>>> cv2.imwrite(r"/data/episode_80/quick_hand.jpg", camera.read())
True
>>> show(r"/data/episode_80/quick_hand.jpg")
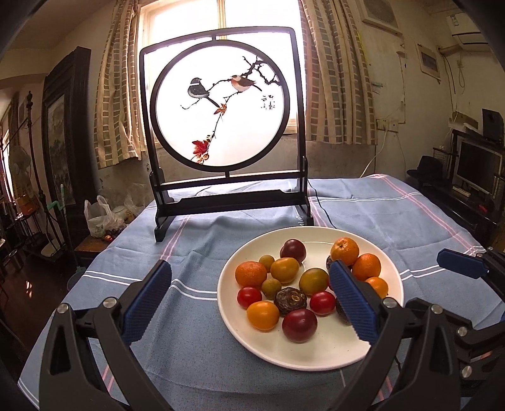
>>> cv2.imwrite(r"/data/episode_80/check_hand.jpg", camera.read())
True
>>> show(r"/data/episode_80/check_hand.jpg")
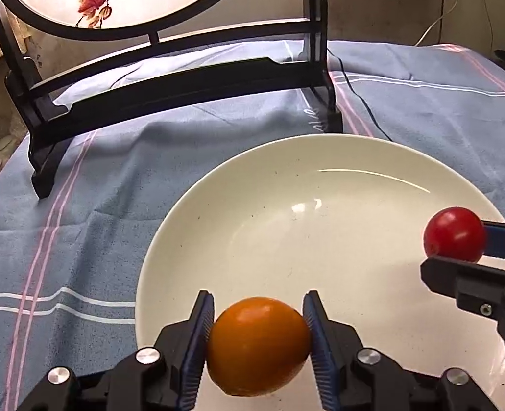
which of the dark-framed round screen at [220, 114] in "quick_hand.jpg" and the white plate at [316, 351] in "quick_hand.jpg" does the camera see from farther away the dark-framed round screen
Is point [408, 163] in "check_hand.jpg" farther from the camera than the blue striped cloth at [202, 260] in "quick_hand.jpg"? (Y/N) N
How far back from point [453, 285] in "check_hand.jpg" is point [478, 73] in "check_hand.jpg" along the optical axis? 30.7 cm
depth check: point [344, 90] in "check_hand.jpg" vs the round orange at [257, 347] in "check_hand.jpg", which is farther point [344, 90] in "check_hand.jpg"
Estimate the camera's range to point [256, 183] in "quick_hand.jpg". 64.2 cm
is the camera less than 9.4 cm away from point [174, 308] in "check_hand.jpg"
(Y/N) N
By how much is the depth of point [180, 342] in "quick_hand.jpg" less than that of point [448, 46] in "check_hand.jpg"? 31.5 cm
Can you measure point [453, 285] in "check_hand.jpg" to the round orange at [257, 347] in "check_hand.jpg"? 8.3 cm
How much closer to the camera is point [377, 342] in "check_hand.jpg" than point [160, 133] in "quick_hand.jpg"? 20.8 cm
